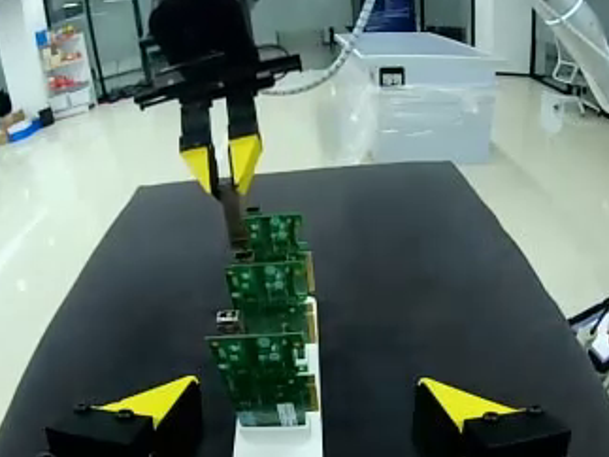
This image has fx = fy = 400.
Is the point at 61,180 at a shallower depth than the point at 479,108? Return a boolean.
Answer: false
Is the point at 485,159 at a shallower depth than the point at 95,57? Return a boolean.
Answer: true
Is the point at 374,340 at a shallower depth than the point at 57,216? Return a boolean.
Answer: true
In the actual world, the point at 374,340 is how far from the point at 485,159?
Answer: They're about 2.56 metres apart.
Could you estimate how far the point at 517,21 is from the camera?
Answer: Roughly 4.42 metres.
